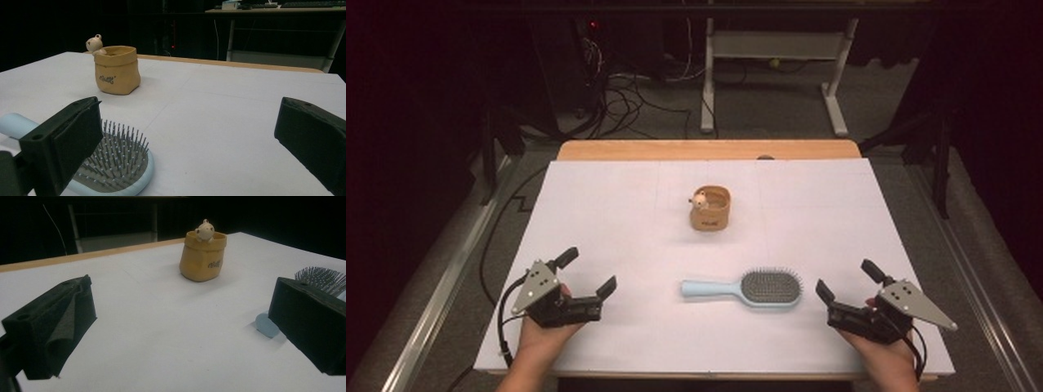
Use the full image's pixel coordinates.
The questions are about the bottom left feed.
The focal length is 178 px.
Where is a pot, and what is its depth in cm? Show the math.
Location: (203, 256)
Opposite edges: (182, 252), (222, 260)
Size in pixels = sqrt((222 - 182)^2 + (260 - 252)^2) = 41 px
Actual size ≈ 7.4 cm
Distance = focal length * actual size / size in pixels = 178 * 7.4 / 41 = 32.1 cm
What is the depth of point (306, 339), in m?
0.076
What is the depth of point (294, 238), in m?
0.671
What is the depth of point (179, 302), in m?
0.272
